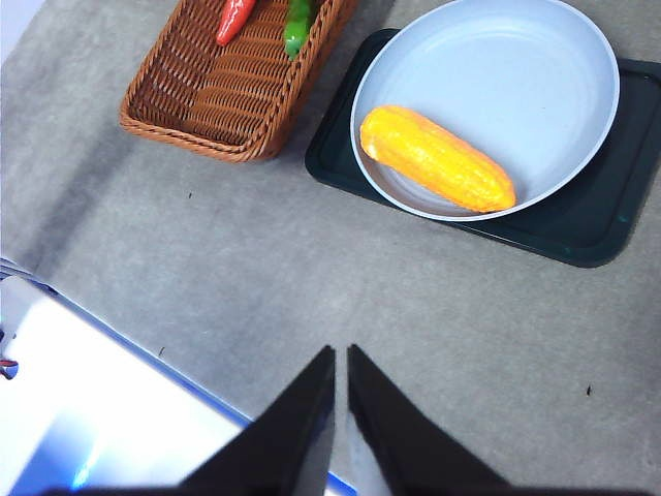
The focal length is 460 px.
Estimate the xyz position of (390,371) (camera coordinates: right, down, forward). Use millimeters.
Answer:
(38, 92, 343)

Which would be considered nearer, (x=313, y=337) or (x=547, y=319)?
(x=547, y=319)

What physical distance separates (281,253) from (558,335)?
8.97 inches

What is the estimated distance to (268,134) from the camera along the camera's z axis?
1.272ft

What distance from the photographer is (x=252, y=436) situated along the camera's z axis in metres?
0.077

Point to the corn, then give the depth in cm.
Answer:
(436, 157), 33.4 cm

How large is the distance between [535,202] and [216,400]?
0.294 meters

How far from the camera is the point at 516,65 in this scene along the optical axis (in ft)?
1.249

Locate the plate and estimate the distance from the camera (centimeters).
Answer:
(516, 84), 37.6 centimeters

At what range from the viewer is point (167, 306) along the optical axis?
44.2cm

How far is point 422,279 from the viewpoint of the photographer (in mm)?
357

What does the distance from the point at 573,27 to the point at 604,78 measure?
0.165 ft

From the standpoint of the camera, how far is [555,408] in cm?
29.7

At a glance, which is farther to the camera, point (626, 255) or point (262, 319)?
point (262, 319)

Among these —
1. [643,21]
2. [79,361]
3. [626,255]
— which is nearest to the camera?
[626,255]

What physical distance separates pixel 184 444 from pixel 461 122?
35.0 cm

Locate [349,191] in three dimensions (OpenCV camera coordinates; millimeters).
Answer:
(9, -48, 405)

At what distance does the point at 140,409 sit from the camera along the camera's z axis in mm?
413

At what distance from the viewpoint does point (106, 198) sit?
52.4 cm
